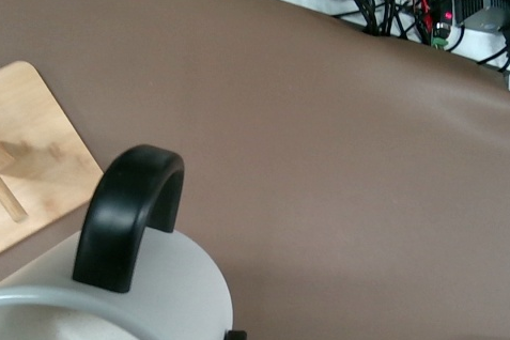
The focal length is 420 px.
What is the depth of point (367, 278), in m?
0.56
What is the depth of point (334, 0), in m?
0.58
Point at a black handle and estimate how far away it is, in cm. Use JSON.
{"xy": [138, 191], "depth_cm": 11.2}
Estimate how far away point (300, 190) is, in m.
0.54
